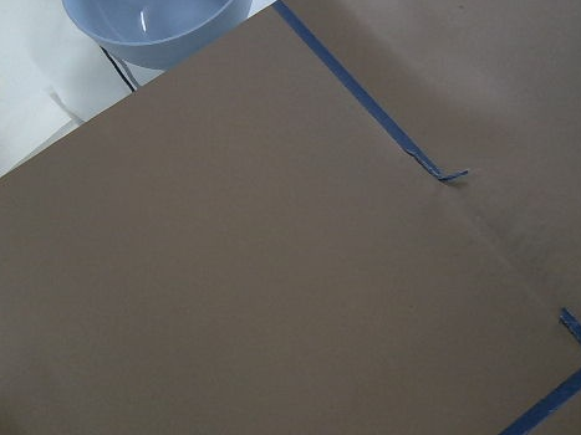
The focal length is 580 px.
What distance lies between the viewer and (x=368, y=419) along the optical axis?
382 millimetres

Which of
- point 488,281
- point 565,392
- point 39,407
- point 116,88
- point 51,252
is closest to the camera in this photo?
point 565,392

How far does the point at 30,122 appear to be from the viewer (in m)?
0.639

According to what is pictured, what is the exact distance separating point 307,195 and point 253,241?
55 millimetres

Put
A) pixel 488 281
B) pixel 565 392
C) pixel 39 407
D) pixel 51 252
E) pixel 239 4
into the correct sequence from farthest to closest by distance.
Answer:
pixel 239 4 > pixel 51 252 > pixel 39 407 > pixel 488 281 > pixel 565 392

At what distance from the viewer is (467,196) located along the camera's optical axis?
427 millimetres

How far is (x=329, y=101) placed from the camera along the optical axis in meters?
0.480

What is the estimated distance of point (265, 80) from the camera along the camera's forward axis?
1.637 ft

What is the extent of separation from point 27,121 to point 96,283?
10.81 inches

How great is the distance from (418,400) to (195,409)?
0.153 meters

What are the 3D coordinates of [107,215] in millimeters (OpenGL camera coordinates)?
(-147, 1, -477)

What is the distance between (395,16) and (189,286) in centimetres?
28.8

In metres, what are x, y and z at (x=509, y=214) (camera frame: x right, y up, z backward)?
(0.161, 0.002, -0.416)

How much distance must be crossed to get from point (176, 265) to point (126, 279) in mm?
40

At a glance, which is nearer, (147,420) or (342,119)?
(147,420)

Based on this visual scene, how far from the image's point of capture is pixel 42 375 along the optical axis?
0.436 metres

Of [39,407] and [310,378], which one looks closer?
[310,378]

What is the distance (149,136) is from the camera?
49.9cm

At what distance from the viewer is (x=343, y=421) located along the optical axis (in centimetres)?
38.5

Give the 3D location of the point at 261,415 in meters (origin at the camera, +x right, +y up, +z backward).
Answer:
(-0.019, -0.135, -0.396)

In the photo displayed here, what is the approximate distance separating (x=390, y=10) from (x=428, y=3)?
1.34 inches

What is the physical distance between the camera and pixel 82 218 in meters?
0.481

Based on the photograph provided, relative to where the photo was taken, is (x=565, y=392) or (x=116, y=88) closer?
(x=565, y=392)
